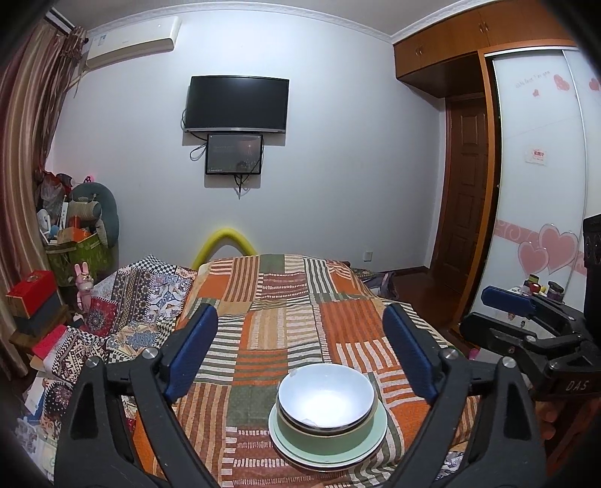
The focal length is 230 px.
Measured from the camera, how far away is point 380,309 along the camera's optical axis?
2.120 feet

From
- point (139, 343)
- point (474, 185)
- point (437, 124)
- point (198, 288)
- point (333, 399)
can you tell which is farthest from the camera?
point (437, 124)

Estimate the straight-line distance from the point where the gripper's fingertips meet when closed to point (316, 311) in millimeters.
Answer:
536

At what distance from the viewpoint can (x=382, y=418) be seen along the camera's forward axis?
28.3cm

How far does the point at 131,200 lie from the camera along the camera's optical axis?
1.373m

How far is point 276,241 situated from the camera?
182.2 cm

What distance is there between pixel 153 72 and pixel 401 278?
9.867 ft

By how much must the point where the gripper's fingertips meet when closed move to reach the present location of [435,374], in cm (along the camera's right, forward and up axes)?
(5.1, -6.5, -1.5)

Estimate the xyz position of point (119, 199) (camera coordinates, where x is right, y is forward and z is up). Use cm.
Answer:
(-139.1, 133.3, 32.9)

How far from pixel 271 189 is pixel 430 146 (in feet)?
5.698

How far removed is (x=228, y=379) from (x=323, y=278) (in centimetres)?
60.7

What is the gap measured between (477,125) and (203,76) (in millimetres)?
2410

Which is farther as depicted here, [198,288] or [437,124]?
[437,124]

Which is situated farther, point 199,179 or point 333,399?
point 199,179

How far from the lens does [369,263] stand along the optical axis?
7.124 ft

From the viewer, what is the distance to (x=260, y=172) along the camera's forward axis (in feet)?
5.163

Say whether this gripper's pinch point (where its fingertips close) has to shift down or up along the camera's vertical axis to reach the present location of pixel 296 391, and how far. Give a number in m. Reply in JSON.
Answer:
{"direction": "down", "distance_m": 0.201}

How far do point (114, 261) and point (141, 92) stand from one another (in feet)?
4.399

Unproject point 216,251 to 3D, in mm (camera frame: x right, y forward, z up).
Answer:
(-649, 1679, -69)

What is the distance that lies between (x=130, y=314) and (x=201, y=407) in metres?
0.672

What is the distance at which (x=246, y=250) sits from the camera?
174.8 cm

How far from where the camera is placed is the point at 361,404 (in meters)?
0.270

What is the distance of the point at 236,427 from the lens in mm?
300

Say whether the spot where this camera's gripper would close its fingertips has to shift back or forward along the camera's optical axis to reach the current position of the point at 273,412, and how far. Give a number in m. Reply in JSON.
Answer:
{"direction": "forward", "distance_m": 0.184}

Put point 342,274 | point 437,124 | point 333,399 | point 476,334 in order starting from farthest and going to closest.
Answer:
point 437,124, point 342,274, point 333,399, point 476,334

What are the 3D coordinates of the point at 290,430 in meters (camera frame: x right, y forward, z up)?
(-0.016, 0.246, -0.265)

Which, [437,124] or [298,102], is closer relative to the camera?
[298,102]
